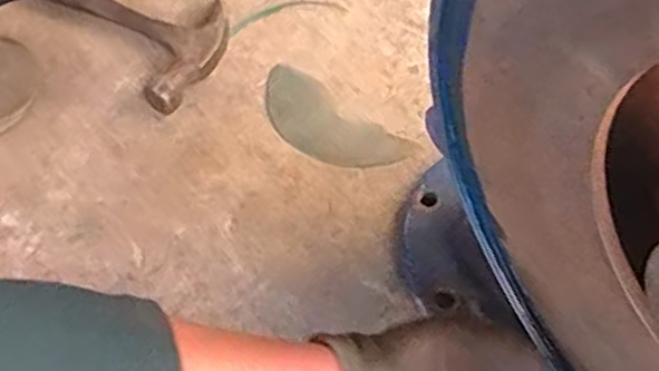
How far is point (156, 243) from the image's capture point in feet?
1.945

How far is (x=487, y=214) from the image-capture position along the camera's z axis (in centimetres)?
45.4

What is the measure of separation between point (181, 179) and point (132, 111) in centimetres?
8.6

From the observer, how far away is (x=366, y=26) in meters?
0.694

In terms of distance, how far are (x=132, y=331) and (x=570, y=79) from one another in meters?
0.229

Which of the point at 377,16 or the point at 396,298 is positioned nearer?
the point at 396,298

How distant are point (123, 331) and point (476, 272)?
0.291 m

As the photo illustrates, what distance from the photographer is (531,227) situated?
1.364 feet

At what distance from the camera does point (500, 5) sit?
0.330 m

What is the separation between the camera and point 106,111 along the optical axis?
65.4 cm

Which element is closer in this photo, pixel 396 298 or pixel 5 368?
pixel 5 368

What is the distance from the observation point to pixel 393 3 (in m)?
0.708

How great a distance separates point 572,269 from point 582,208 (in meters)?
0.054

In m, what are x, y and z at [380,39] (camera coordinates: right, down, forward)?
(0.047, -0.134, 0.686)

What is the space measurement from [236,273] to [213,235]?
0.128ft

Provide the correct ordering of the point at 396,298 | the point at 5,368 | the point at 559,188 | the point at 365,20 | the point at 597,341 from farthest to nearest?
the point at 365,20, the point at 396,298, the point at 597,341, the point at 559,188, the point at 5,368

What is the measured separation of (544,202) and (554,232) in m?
0.019

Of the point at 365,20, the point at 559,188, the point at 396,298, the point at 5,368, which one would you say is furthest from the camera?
the point at 365,20

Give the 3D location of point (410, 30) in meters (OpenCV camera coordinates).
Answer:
(0.075, -0.143, 0.688)

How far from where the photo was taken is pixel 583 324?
0.424 metres

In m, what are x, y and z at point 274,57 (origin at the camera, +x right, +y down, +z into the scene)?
(-0.050, -0.116, 0.678)

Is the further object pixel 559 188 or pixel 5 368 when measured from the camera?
pixel 559 188

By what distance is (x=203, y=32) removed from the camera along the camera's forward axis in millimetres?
660
